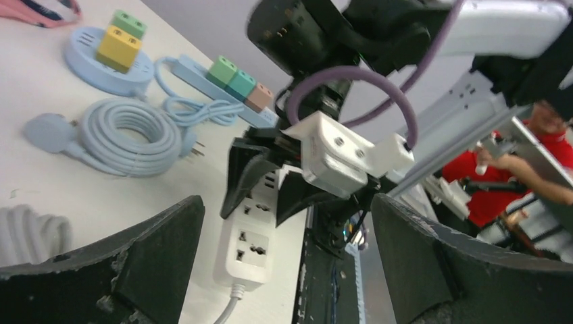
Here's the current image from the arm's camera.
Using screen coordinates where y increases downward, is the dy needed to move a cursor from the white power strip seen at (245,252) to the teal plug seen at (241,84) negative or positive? negative
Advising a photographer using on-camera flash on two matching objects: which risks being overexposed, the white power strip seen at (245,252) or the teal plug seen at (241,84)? the white power strip
